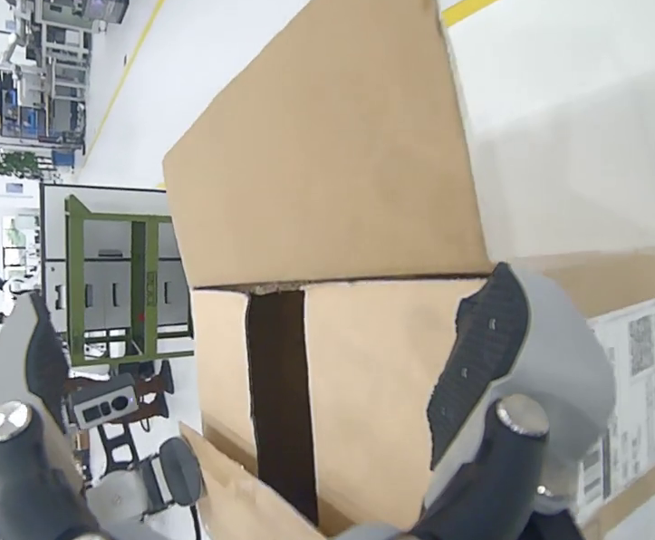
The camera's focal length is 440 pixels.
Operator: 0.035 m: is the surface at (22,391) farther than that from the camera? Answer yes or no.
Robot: yes
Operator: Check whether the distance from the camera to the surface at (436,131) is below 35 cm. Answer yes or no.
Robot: yes
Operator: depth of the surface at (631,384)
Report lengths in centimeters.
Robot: 18.7 cm
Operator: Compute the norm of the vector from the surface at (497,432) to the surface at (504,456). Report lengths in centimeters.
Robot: 0.4 cm
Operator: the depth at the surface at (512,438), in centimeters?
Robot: 7.3 cm
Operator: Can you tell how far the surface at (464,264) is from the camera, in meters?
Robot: 0.150 m
